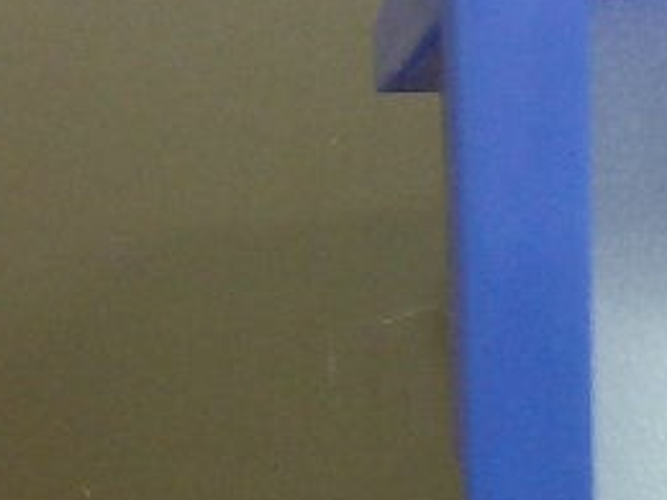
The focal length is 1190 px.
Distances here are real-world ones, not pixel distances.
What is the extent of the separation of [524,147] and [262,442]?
259 millimetres

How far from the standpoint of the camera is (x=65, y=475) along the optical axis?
35.3cm

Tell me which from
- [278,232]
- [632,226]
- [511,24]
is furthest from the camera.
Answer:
[278,232]

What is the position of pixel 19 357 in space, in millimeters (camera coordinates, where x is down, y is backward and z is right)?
(31, -352, -90)

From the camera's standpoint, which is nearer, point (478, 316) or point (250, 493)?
point (478, 316)

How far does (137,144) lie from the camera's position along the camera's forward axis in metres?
0.342

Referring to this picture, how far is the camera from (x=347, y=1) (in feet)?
1.089

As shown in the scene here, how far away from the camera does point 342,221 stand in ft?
1.104

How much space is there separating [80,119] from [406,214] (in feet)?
0.308

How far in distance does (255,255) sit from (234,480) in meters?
0.066

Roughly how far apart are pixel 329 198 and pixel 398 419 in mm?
66

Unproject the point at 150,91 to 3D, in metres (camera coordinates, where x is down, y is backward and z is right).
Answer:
(-0.043, -0.341, -0.050)

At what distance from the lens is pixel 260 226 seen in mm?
340

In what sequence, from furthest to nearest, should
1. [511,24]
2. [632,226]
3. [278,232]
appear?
[278,232] > [632,226] > [511,24]

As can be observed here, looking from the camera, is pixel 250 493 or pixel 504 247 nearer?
pixel 504 247

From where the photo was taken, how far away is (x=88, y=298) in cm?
34.8

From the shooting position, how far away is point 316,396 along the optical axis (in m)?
0.341

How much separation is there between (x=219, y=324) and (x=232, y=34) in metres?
0.080

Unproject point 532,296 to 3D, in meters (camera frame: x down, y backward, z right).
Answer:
(0.004, -0.097, 0.016)

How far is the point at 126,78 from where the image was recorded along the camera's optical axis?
13.44 inches

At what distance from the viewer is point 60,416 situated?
352 millimetres
